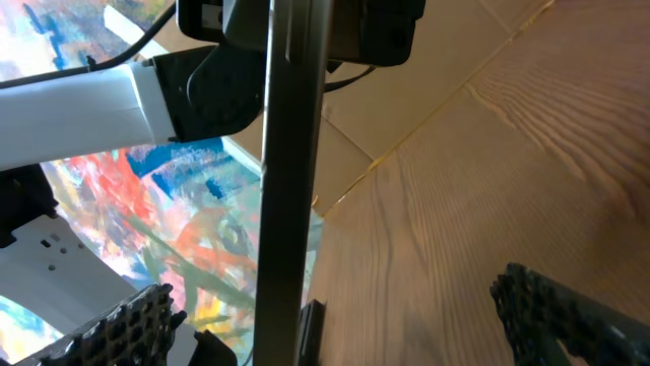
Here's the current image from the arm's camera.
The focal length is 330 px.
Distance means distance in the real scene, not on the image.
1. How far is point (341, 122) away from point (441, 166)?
12.0 inches.
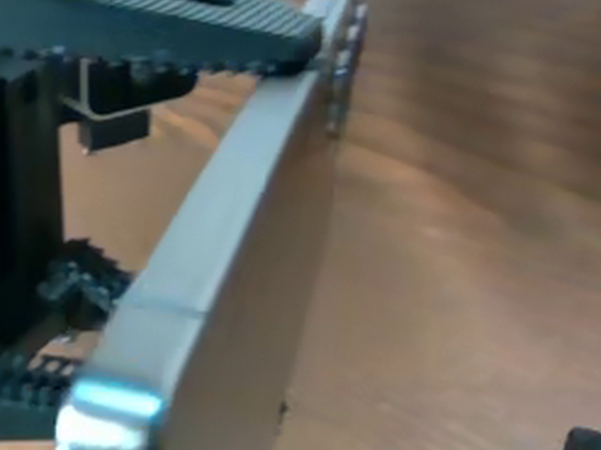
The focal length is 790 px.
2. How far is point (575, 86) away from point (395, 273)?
4.0 inches.
